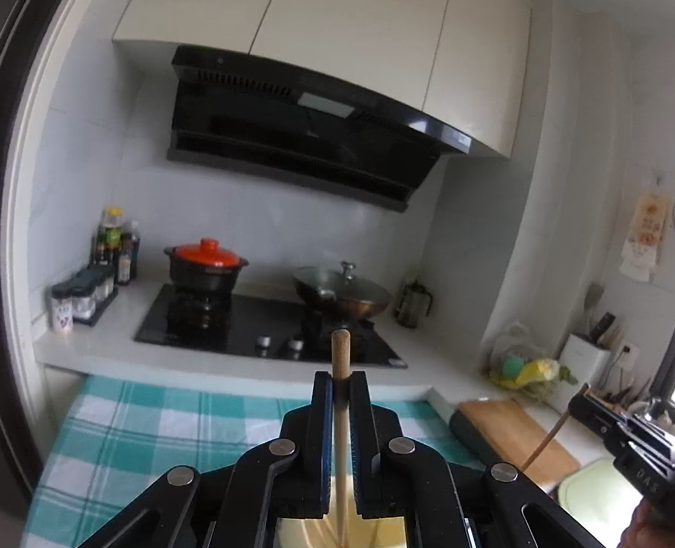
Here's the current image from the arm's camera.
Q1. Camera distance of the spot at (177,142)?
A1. The depth is 91.1cm.

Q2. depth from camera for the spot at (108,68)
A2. Close to 58.8cm.

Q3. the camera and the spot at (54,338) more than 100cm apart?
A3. No

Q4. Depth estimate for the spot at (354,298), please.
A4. 91.7cm or so.

